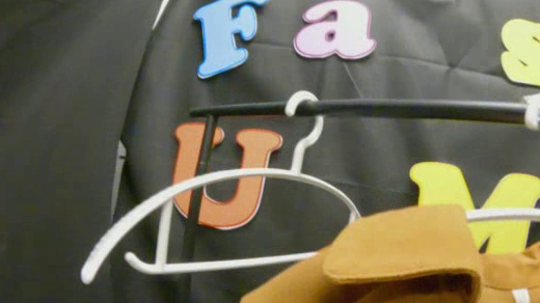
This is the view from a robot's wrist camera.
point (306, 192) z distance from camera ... 29 inches.
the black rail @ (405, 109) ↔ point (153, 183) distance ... 30 inches.
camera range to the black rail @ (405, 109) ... 9 inches.
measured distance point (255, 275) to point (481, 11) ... 38 inches.
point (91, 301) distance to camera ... 29 inches.
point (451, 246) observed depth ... 4 inches.
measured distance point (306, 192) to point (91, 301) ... 27 inches.
